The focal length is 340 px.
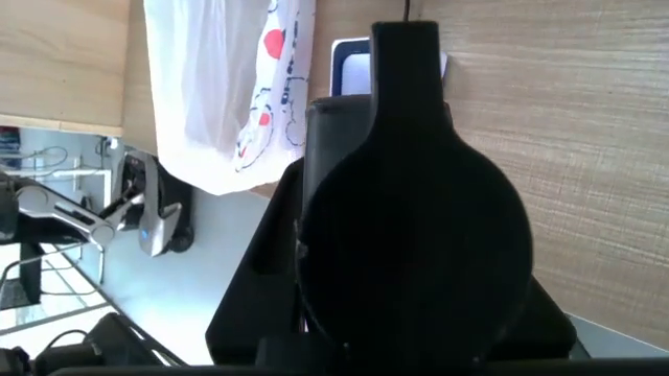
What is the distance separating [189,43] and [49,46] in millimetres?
433

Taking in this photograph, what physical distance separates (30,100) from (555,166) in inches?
34.11

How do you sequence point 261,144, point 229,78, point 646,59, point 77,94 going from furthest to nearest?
point 77,94
point 229,78
point 261,144
point 646,59

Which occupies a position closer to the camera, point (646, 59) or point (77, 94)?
point (646, 59)

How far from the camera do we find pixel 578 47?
26.4 centimetres

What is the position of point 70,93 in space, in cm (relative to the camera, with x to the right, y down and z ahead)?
(-53.2, -19.4, 69.7)

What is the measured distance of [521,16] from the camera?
0.291 m

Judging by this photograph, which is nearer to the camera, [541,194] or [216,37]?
[541,194]

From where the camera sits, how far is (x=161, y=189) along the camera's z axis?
1.678m

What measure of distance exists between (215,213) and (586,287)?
170.9cm

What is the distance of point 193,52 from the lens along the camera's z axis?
17.07 inches

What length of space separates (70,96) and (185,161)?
43.9 cm

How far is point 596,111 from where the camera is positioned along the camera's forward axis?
0.256 meters

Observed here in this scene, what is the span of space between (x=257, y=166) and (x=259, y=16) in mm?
235

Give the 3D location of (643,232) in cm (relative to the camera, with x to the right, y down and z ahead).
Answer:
(22.5, 3.2, 23.7)

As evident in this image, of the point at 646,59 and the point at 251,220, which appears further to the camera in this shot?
the point at 251,220

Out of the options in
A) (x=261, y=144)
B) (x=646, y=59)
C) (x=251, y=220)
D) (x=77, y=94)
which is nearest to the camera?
(x=646, y=59)

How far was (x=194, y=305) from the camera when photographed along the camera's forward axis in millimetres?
1829

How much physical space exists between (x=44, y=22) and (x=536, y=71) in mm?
825

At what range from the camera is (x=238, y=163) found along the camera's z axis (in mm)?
391

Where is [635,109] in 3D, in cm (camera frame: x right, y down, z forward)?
(22.3, -5.7, 24.1)

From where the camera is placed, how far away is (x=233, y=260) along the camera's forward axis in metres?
1.663

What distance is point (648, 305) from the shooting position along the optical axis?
23.5cm
